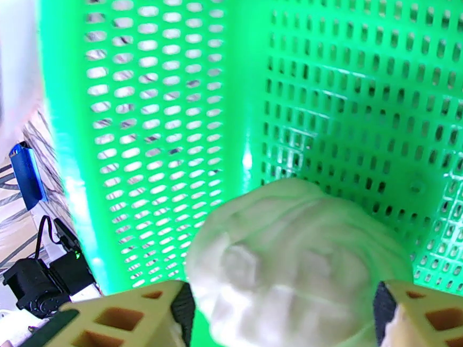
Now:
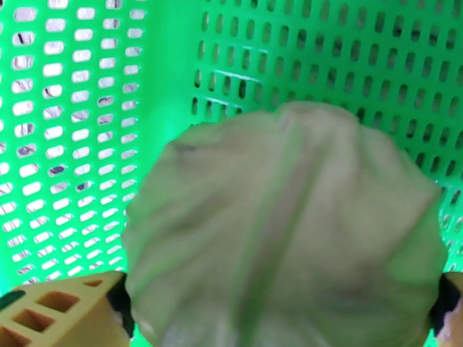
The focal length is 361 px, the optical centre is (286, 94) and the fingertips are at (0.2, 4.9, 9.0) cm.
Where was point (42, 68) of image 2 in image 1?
[139, 61]
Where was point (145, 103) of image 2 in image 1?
[227, 83]
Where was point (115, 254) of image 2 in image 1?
[199, 209]
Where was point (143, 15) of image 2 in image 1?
[221, 13]
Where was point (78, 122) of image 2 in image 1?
[170, 100]
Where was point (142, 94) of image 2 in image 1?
[225, 77]
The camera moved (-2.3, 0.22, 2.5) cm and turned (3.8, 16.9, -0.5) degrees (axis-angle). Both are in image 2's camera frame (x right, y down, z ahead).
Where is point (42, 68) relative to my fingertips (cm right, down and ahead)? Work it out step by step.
Same point in image 1: (139, 61)
Lens distortion: too large to triangulate
Estimated depth ≈ 9.1 cm
Right of the camera ≈ -7.6 cm
Down from the camera ≈ -0.8 cm
From the fingertips = (right, down, depth) − fingertips = (-7.6, -0.8, 9.1) − (0.2, 4.9, 9.0) = (-7.8, -5.7, 0.1) cm
Would closing now pinch that exact spot? no
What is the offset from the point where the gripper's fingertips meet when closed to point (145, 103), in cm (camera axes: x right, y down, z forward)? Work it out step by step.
Same point in image 1: (227, 83)
Lens distortion: too large to triangulate
Estimated depth ≈ 13.8 cm
Right of the camera ≈ -5.7 cm
Down from the camera ≈ 0.4 cm
From the fingertips = (right, down, depth) − fingertips = (-5.7, 0.4, 13.8) − (0.2, 4.9, 9.0) = (-5.9, -4.5, 4.8) cm
Would closing now pinch that exact spot? no
